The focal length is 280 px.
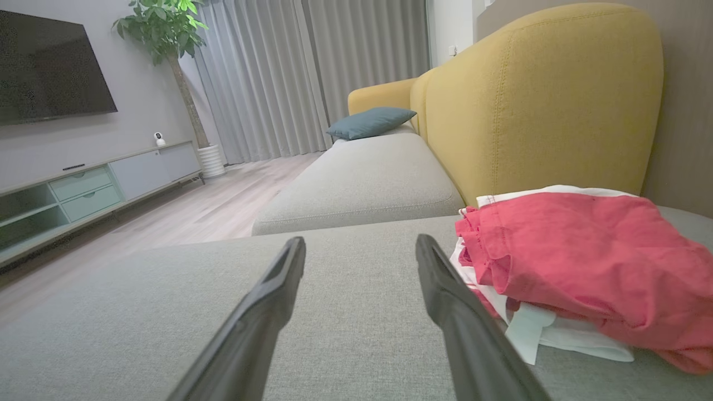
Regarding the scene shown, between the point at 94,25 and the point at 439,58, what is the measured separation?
317.5 cm

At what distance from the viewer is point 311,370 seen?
0.738ft

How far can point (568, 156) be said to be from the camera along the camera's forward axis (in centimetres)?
49.7

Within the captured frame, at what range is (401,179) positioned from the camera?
75.9 cm

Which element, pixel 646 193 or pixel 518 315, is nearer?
pixel 518 315

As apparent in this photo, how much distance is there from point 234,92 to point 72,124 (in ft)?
6.666

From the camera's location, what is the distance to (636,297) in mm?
169

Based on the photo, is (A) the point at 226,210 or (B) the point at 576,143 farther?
(A) the point at 226,210

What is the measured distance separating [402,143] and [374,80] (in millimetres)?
2707

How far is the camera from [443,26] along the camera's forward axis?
2334 mm

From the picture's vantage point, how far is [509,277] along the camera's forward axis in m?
0.193

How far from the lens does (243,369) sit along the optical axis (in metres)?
0.060

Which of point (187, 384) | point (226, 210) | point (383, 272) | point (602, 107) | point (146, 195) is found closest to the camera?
point (187, 384)

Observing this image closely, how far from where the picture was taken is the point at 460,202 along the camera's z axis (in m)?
0.669

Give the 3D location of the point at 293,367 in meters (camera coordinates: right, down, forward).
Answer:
(-0.053, 0.122, 0.231)

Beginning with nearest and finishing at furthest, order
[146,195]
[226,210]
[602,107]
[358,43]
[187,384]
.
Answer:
[187,384]
[602,107]
[226,210]
[146,195]
[358,43]

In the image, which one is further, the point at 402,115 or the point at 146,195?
the point at 146,195

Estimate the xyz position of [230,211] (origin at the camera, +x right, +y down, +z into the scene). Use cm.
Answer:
(-92.0, -7.8, 199.1)

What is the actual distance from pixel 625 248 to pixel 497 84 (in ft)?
1.302

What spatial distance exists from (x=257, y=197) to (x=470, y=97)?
1.940m

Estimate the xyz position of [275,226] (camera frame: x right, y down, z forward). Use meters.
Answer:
(-0.208, 0.010, 0.702)

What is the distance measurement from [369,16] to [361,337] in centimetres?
397.1

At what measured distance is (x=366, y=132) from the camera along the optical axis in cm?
167.8
